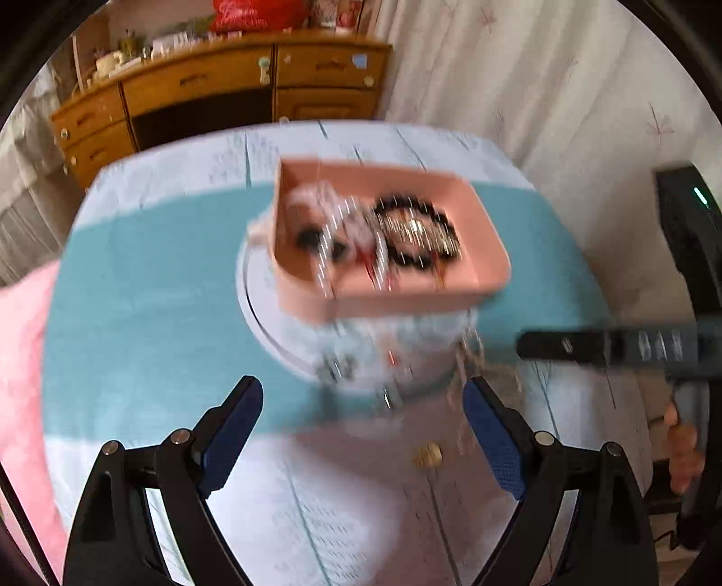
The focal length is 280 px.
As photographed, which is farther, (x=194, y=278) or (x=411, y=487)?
(x=194, y=278)

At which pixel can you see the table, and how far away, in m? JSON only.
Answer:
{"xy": [136, 280], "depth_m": 0.180}

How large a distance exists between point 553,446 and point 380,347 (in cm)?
14.0

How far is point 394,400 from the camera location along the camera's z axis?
0.583 feet

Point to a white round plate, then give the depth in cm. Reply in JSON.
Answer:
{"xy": [266, 334], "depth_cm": 18.3}

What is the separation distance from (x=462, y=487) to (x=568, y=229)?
38.9 cm

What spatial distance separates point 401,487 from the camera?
0.15 metres

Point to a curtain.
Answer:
[542, 81]

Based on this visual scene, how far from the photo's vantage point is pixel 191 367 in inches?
6.37

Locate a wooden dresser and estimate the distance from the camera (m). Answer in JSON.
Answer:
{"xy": [217, 90], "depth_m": 0.556}

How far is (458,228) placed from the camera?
0.26 metres

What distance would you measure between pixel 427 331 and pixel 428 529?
0.15m

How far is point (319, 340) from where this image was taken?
188 millimetres

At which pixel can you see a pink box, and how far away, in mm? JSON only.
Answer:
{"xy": [479, 235], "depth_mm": 228}

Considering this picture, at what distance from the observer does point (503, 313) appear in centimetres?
22.7

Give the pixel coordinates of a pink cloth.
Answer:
[23,361]

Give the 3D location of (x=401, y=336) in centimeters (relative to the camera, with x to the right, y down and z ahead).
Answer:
(3.1, 2.3, 20.0)

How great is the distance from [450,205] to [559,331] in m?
0.17

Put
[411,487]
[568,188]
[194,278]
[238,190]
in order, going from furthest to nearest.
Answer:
[568,188], [238,190], [194,278], [411,487]

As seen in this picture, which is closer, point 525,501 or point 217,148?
point 525,501

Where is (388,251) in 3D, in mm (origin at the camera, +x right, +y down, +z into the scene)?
(23, -42, 215)

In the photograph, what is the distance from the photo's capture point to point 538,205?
33.6 centimetres

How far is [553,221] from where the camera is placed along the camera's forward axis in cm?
32.7
